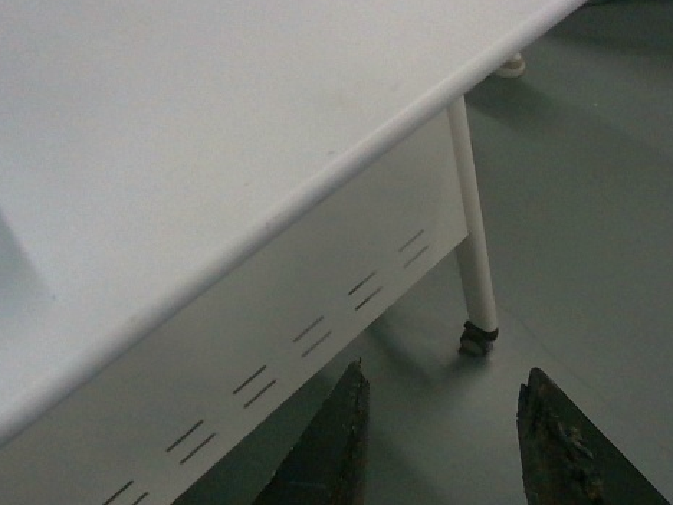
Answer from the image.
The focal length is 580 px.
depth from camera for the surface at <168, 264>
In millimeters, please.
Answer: 370
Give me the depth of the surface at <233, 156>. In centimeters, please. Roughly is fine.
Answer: 42
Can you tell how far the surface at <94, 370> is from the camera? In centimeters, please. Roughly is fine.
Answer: 35
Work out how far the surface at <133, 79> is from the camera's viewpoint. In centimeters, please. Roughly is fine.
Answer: 49
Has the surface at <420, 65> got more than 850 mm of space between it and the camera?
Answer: no
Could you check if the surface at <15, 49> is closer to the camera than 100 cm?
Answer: yes
